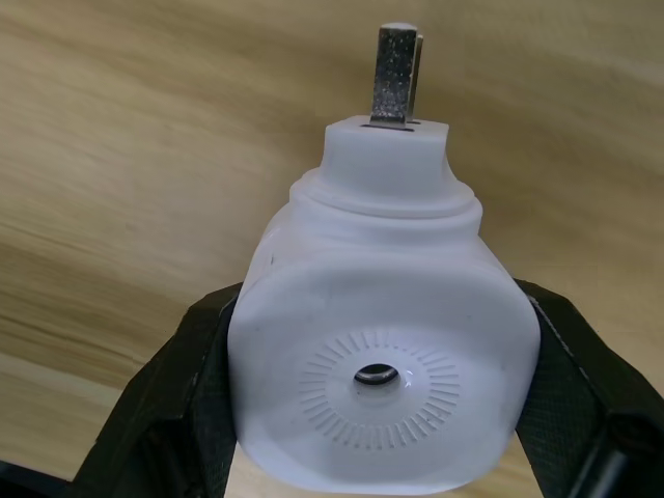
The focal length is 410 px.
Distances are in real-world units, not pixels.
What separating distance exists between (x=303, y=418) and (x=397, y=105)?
60 mm

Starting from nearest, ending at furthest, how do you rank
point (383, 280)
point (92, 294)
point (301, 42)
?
point (383, 280), point (301, 42), point (92, 294)

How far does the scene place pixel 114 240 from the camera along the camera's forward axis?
0.12 meters

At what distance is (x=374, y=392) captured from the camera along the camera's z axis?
0.08m

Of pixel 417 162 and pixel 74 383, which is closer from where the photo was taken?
pixel 417 162

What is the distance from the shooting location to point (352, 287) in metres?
0.07

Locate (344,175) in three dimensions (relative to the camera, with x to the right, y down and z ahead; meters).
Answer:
(0.002, -0.013, 0.069)

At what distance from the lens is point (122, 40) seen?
0.315 feet

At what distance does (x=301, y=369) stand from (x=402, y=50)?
0.192 feet

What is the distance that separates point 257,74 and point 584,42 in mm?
76

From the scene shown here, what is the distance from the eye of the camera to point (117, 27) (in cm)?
9.5

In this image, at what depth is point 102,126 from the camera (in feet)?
0.34

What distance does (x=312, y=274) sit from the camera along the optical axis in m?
0.06

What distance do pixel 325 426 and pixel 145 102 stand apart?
0.290ft

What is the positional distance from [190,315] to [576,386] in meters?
0.07

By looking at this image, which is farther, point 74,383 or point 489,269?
point 74,383

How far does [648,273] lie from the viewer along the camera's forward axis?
4.19 inches

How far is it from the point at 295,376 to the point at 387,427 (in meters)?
0.02

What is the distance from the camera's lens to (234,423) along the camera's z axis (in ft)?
0.25

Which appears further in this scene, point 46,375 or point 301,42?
point 46,375

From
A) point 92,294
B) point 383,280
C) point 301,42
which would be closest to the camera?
point 383,280

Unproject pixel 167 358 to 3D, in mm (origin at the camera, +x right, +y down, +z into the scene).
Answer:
(-27, 18, 65)

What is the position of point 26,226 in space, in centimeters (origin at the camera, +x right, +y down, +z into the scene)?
(-9.0, -0.7, 11.6)
